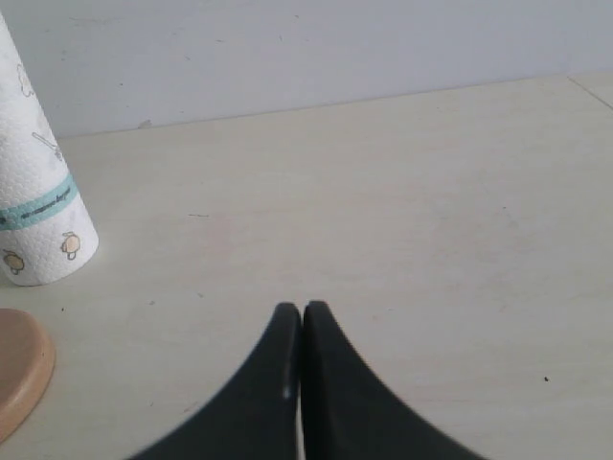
- fingertips to the paper towel roll along approach axis: 269 mm
- the paper towel roll lateral offset from jaws: left 212 mm
